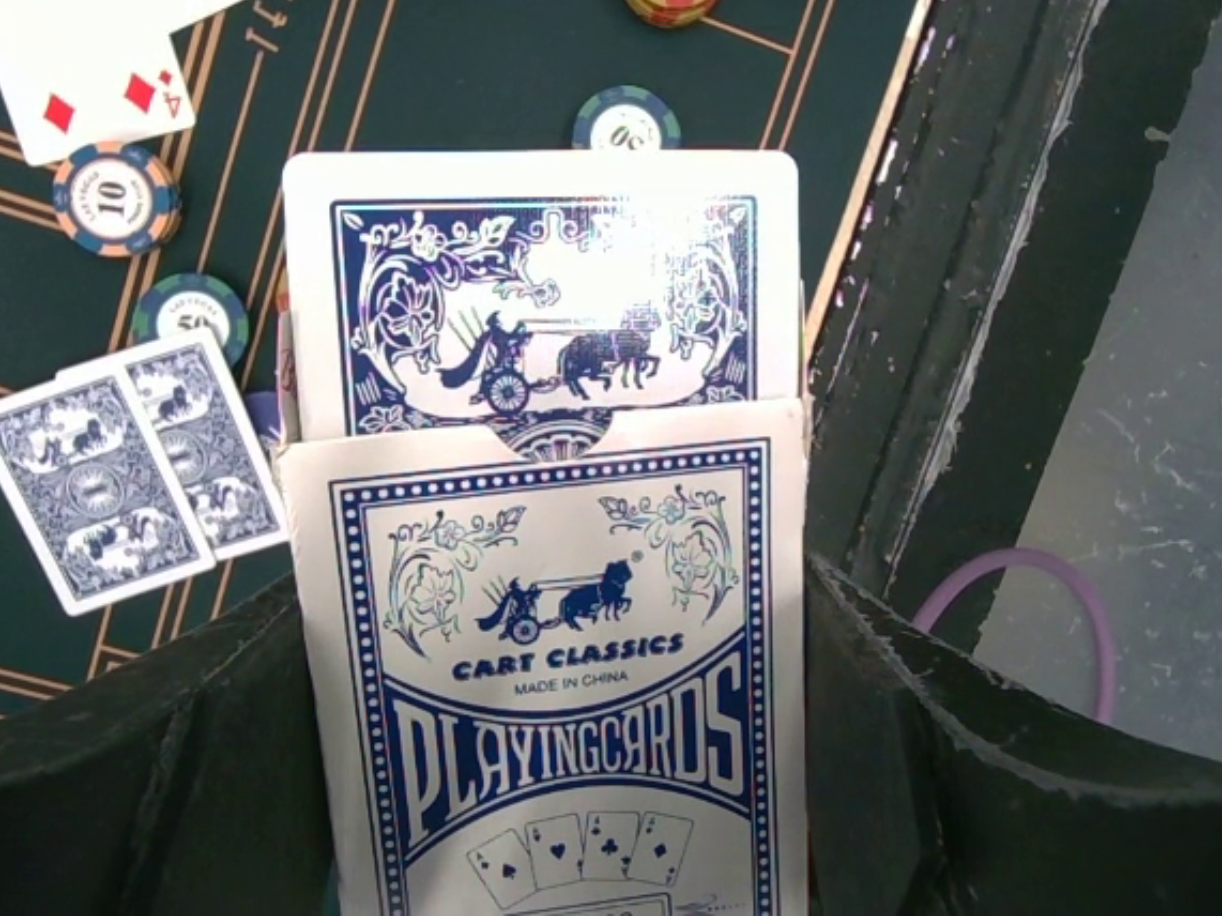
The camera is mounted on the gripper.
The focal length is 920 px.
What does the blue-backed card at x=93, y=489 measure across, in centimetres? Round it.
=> around 6cm
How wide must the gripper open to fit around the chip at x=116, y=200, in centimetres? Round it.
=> around 4cm
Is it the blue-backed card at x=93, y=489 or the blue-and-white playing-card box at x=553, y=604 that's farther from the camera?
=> the blue-backed card
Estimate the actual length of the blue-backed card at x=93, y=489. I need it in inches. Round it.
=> around 3in
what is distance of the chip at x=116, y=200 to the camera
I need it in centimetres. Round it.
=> around 32cm
